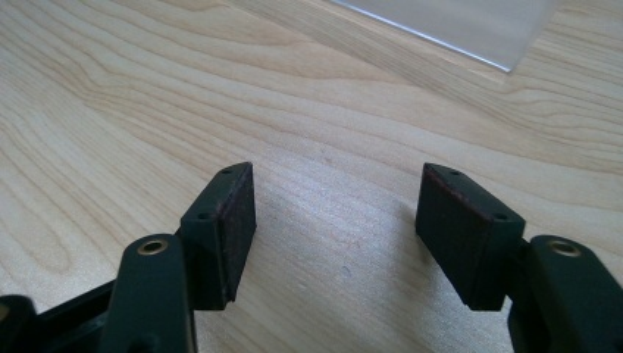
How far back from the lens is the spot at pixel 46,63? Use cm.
14.7 cm
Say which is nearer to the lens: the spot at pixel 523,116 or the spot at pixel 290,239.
the spot at pixel 290,239
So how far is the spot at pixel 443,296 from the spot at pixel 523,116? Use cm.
8.6 cm
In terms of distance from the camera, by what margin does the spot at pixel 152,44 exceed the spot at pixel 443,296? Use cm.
5.4 cm
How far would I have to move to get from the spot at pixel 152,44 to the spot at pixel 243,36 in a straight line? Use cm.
4.4 cm
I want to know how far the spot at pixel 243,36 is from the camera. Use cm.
15.7 cm
